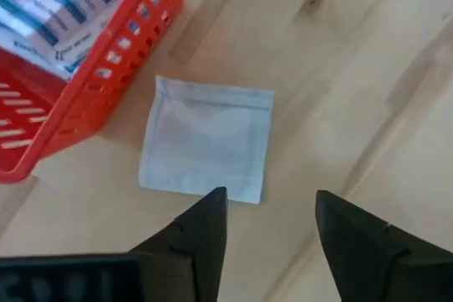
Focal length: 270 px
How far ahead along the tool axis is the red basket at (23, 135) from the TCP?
Roughly 1.3 centimetres.
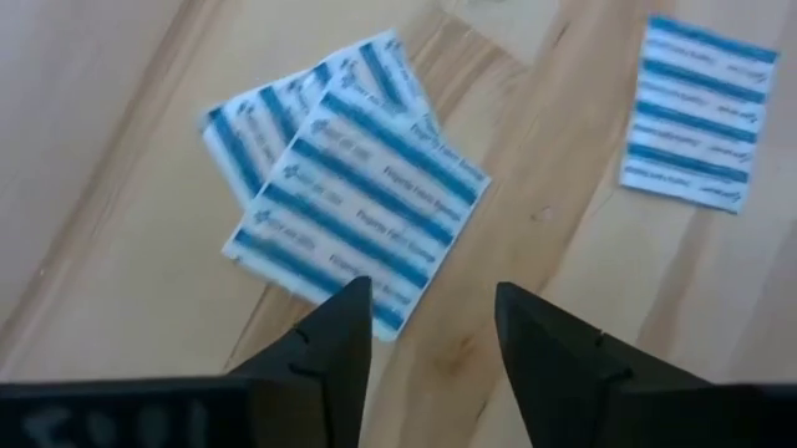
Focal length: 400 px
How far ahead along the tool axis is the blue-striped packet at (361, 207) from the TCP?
Roughly 2.4 centimetres.
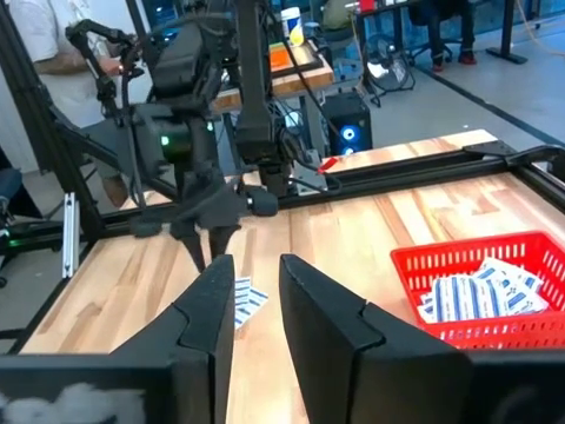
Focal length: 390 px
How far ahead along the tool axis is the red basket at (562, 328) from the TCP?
Roughly 16.6 centimetres.
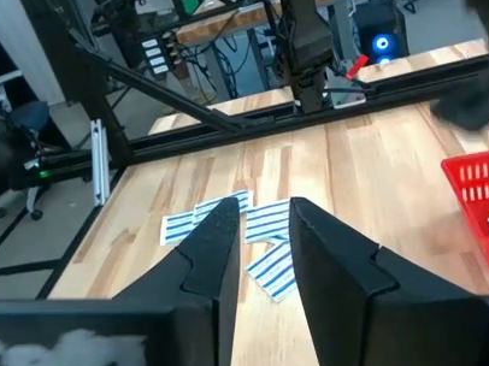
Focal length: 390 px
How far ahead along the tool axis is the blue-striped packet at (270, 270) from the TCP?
Roughly 25.7 centimetres.
